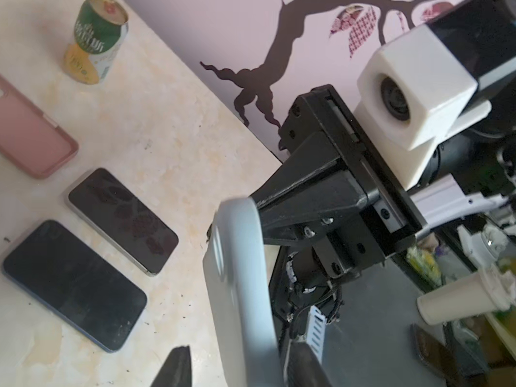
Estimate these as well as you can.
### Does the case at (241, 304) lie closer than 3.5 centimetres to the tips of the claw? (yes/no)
Yes

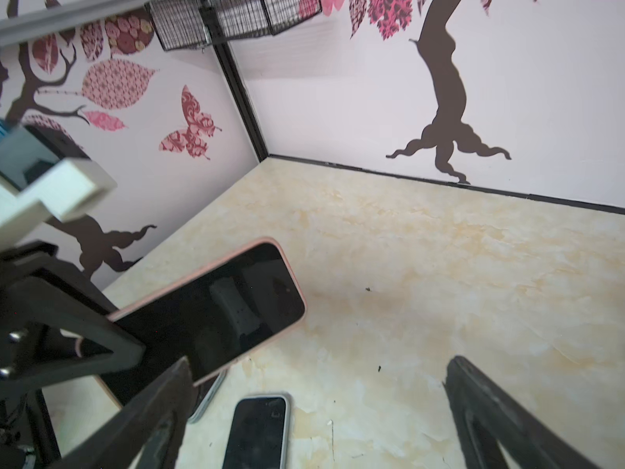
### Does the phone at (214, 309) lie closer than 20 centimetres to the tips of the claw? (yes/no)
Yes

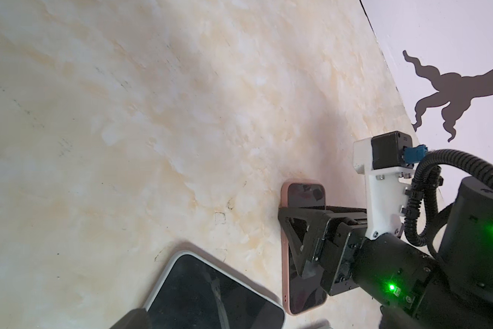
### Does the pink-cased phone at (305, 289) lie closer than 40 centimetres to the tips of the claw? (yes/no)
Yes

